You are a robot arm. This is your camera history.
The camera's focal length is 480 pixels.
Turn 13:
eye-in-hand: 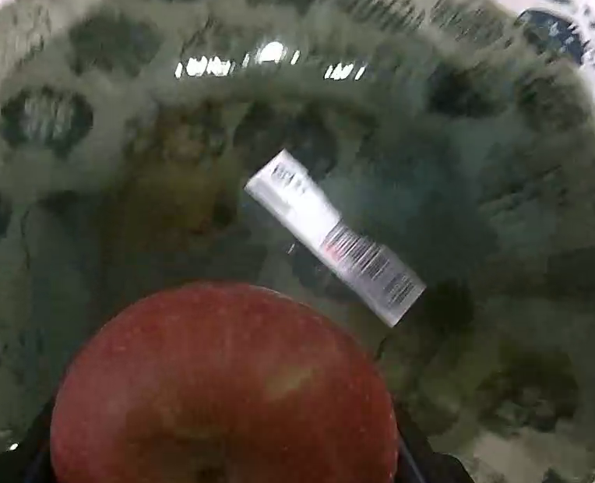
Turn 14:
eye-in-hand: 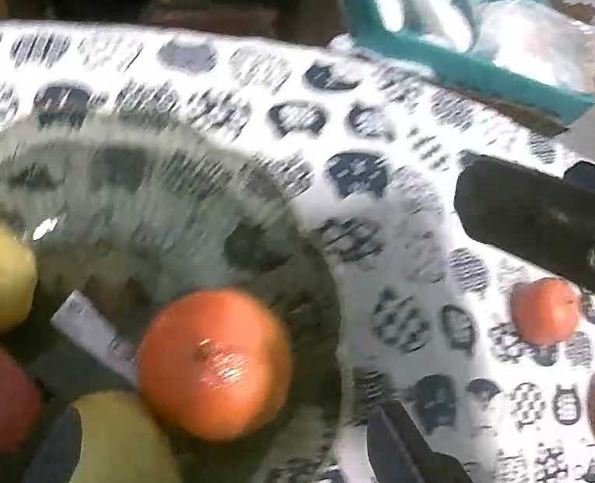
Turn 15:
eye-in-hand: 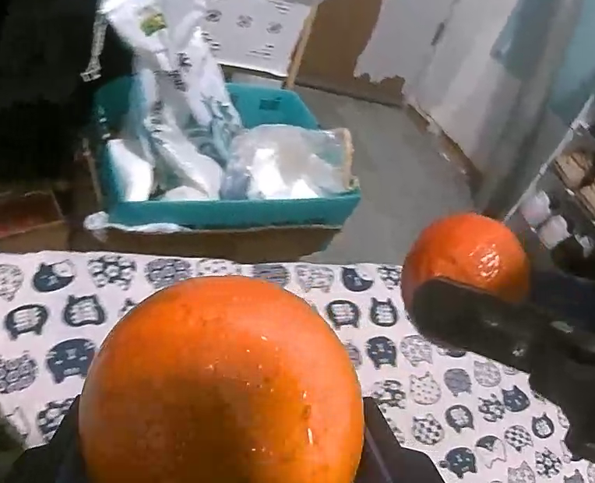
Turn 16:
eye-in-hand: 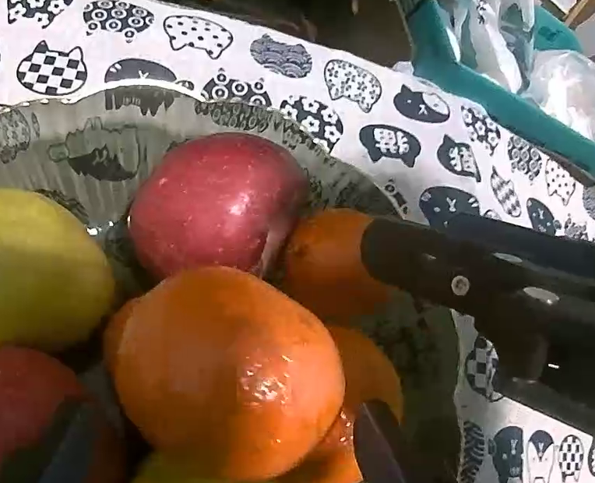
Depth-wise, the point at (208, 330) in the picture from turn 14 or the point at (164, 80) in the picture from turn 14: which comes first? The point at (208, 330) in the picture from turn 14
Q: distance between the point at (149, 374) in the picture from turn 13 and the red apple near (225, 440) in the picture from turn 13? 0.7 inches
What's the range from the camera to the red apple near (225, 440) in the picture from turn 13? 2.9 inches
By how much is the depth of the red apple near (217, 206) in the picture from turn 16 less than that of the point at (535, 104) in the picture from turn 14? 14.3 inches
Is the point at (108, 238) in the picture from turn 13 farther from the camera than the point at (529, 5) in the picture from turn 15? No
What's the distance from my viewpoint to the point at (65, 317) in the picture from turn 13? 5.9 inches
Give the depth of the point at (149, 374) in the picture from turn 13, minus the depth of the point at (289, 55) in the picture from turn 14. -10.2 inches
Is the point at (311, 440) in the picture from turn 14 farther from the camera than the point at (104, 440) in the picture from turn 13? Yes
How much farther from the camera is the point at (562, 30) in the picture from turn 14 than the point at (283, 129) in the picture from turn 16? 11.0 inches
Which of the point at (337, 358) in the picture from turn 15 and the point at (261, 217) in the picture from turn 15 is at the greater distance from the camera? The point at (261, 217) in the picture from turn 15
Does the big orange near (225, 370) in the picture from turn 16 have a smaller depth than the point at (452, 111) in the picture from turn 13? Yes
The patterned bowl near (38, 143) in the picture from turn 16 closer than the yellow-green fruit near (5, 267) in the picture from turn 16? No
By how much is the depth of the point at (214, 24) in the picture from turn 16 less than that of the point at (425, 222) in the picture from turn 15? 46.4 inches
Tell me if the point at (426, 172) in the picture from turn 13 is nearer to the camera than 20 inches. Yes
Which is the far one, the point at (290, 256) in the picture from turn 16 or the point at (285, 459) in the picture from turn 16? The point at (290, 256) in the picture from turn 16
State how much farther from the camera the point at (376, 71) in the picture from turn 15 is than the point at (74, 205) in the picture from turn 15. 46.6 inches
